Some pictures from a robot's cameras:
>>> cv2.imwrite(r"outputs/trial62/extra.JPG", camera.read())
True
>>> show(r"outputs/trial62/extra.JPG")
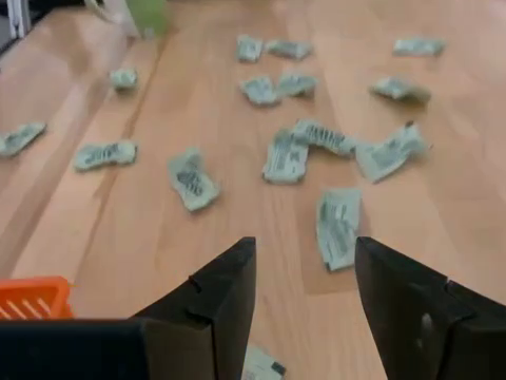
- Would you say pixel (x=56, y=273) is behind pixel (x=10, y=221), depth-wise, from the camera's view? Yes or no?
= no
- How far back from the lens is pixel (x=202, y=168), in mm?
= 272
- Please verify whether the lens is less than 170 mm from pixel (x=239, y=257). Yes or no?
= yes
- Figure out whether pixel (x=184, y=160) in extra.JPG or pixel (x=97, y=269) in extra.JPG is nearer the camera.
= pixel (x=97, y=269) in extra.JPG
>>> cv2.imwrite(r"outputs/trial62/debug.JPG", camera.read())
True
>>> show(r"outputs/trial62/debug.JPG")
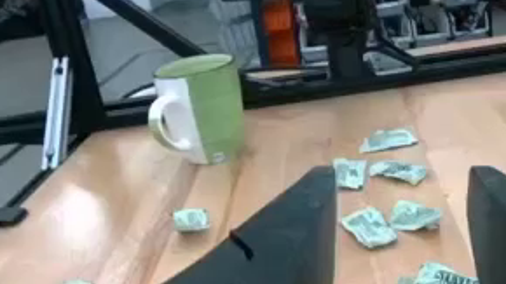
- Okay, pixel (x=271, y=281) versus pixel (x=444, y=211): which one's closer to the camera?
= pixel (x=271, y=281)
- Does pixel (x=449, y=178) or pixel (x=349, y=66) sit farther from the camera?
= pixel (x=349, y=66)
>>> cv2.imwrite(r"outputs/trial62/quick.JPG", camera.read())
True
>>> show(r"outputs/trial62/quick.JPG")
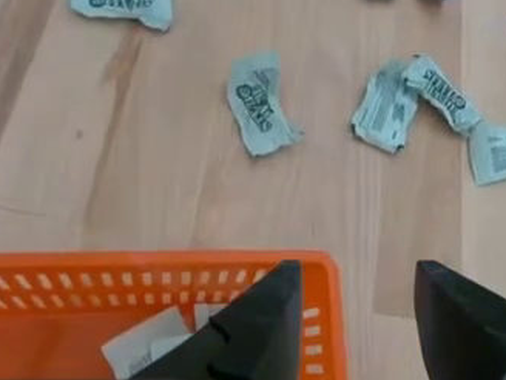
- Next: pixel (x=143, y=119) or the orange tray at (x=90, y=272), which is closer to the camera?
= orange tray at (x=90, y=272)
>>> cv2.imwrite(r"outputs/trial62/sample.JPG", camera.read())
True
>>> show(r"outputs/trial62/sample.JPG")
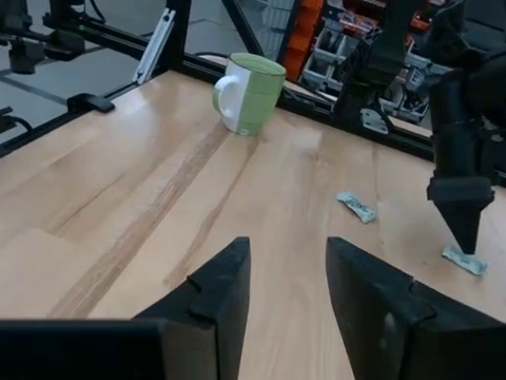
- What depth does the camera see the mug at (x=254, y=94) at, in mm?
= 479
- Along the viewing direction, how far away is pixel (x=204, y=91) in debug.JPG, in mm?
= 583
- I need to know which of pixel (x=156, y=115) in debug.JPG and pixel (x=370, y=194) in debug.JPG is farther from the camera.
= pixel (x=156, y=115) in debug.JPG
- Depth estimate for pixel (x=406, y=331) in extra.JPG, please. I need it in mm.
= 72
